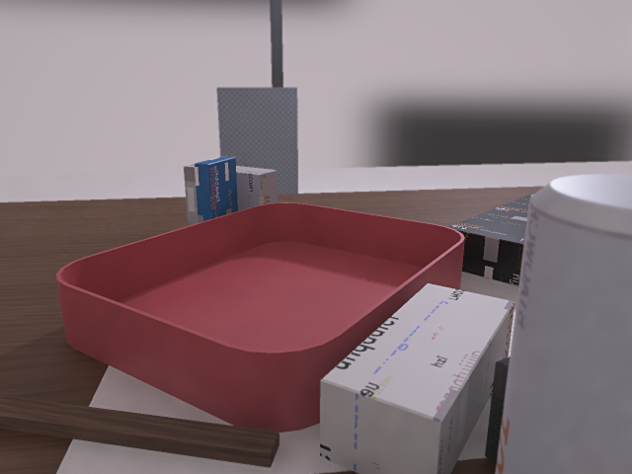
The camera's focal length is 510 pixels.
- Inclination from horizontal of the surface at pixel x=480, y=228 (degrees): 0°
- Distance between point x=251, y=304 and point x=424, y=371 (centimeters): 18 centimeters
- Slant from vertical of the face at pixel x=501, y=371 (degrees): 1°
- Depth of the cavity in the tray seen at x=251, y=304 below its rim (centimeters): 4 centimeters
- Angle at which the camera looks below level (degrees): 17°
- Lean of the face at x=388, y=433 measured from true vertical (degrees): 0°
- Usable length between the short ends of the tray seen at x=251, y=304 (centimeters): 25 centimeters
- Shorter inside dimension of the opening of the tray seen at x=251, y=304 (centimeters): 20 centimeters
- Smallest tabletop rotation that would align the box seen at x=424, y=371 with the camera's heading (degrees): 32°
